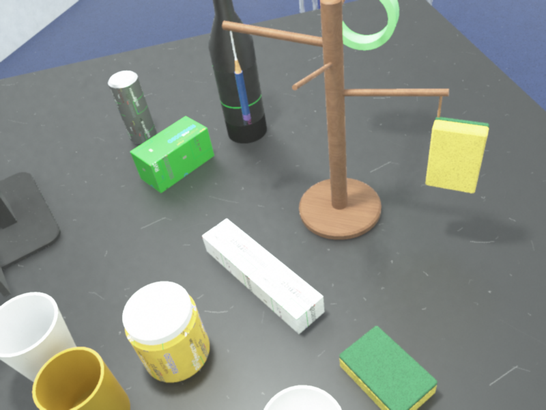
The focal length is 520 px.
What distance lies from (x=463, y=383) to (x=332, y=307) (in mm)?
184

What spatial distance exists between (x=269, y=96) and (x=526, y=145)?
1.611 ft

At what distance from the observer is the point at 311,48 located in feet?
3.917

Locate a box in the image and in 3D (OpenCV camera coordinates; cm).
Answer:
(265, 275), at (-1.1, 9.6, 70.9)

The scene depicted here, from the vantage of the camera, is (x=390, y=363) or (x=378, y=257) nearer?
(x=390, y=363)

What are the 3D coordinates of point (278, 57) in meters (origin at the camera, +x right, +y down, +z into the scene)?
(0.012, -0.335, 1.186)

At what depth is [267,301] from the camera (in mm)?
709

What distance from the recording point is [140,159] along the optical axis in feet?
2.893

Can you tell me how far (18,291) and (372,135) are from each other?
0.640m

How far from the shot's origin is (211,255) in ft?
2.596

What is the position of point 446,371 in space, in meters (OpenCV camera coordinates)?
(0.206, 0.198, 0.623)

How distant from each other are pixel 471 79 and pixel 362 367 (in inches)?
26.53

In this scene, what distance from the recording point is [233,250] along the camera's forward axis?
2.451ft

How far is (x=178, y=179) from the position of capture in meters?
0.923

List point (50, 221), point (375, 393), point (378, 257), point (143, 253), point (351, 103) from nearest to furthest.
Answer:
point (375, 393) < point (378, 257) < point (143, 253) < point (50, 221) < point (351, 103)

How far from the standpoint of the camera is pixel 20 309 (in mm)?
649

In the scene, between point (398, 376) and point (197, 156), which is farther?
point (197, 156)

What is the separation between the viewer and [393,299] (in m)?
0.702

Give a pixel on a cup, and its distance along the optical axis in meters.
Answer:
[28, 329], 0.668 meters

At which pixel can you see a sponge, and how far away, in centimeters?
[456, 154], 64.4 centimeters
